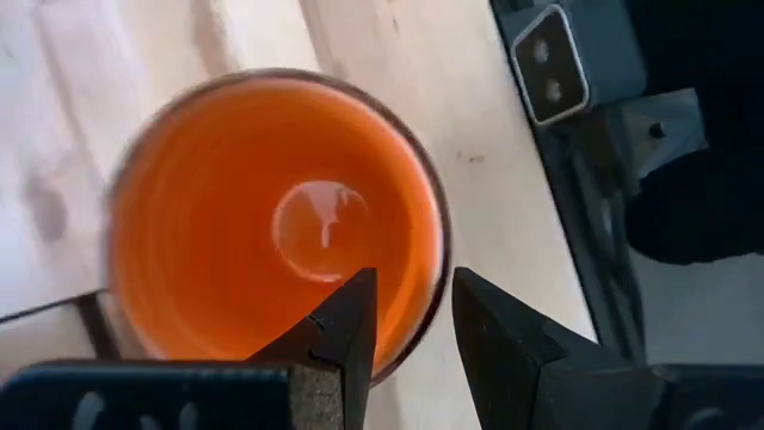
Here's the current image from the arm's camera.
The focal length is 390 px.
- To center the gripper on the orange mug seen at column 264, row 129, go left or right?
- Left.
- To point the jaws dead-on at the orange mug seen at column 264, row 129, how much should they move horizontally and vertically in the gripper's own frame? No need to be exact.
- Left by 5 cm, up by 4 cm.
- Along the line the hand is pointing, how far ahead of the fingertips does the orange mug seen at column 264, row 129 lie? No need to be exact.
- 2 cm.
